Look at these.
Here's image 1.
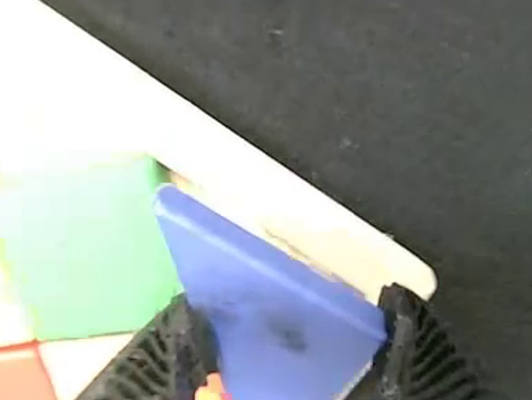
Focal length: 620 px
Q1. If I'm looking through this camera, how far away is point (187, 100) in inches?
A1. Maybe 4.8 inches.

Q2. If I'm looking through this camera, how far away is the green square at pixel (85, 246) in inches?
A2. The depth is 5.1 inches.

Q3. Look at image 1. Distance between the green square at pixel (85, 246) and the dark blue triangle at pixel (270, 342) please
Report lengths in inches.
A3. Looks like 1.7 inches.

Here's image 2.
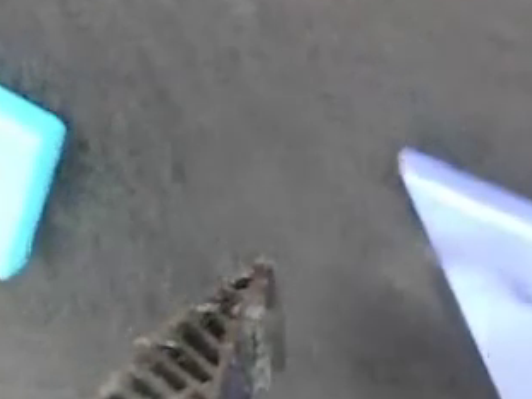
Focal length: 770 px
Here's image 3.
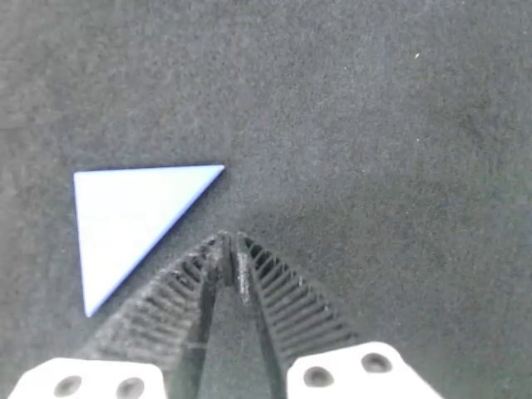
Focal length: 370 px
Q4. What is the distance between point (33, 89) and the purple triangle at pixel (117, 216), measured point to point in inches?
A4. That's roughly 2.0 inches.

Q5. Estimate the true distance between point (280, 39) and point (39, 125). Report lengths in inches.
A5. They're about 3.5 inches apart.

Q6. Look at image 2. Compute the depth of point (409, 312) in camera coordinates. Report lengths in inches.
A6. About 5.8 inches.

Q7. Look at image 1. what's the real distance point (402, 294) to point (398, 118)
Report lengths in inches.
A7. 1.3 inches

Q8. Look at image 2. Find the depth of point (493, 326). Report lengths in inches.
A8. Its depth is about 5.4 inches.

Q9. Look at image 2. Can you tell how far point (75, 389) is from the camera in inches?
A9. Its depth is about 7.5 inches.

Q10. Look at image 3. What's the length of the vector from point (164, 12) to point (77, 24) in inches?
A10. Estimated: 1.2 inches.

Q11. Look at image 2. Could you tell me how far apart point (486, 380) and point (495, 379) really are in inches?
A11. It comes to 0.3 inches.

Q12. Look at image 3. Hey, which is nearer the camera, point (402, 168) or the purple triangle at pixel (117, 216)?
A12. The purple triangle at pixel (117, 216), by the look of it.

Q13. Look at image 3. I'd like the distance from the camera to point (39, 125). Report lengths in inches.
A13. It's 5.1 inches away.

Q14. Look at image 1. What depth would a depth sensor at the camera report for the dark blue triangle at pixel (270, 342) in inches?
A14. Roughly 4.8 inches from the viewpoint.

